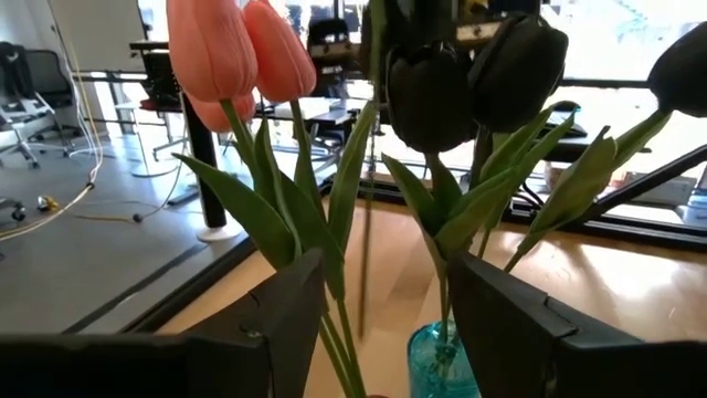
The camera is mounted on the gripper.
Input: Along the gripper's pointing direction, would the teal vase near (x=439, y=362) lie beyond a 6 cm advance? Reply YES or NO.
Output: YES
Input: remaining end effector advance to the pink tulips near (x=235, y=50)? Give it in cm. Round it.
Output: around 6 cm
Input: left/right + up/down from the gripper's centerline to the pink tulips near (x=235, y=50)
Give it in cm. Round it.
Output: 6 cm left and 6 cm up
Input: Relative to the gripper, is the teal vase near (x=439, y=362) on the left? Reply YES or NO.
Output: NO
